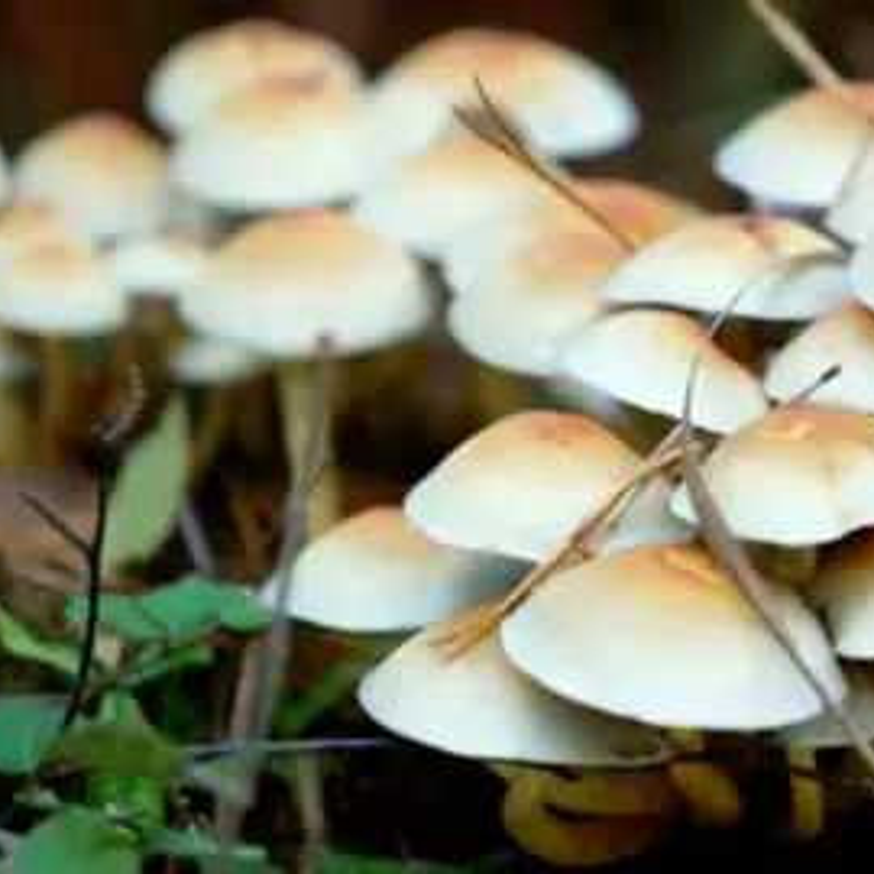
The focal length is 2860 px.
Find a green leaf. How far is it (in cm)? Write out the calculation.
Position in the image: (176, 610)
Opposite edges: (66, 613), (263, 606)
Size in the image = √((263 - 66)² + (613 - 606)²) = 197 px
Physical size ≈ 2.7 cm
Distance from the camera = focal length × physical size / size in the image = 2860 × 2.7 / 197 = 39.2 cm
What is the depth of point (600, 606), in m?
0.336
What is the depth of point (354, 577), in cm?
38.3
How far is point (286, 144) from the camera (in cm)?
47.4
